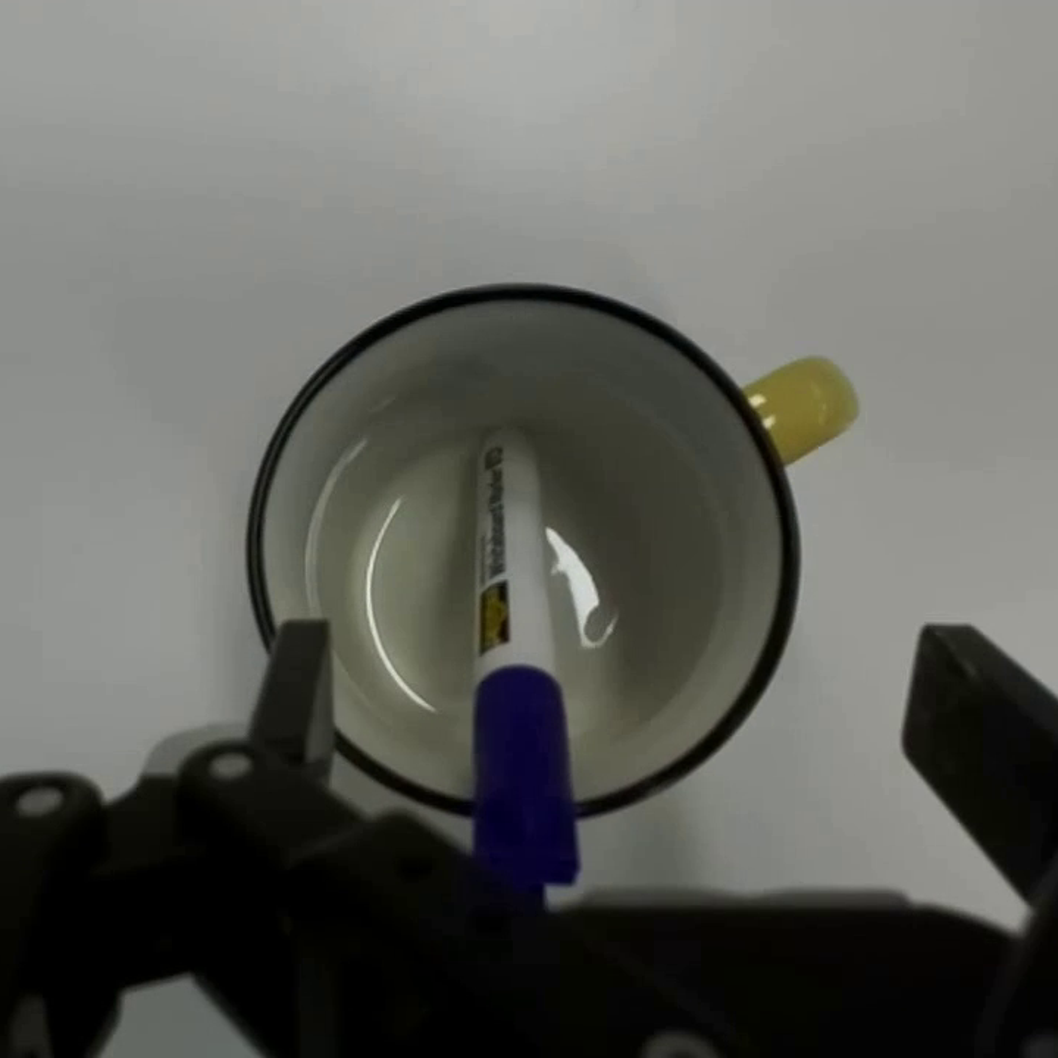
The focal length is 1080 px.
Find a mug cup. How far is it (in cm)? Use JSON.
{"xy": [663, 443], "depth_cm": 20.9}
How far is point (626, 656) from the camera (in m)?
0.230
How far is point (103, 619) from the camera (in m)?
0.276
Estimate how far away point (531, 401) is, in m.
0.225
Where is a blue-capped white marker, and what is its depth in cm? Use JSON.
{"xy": [519, 725], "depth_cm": 16.9}
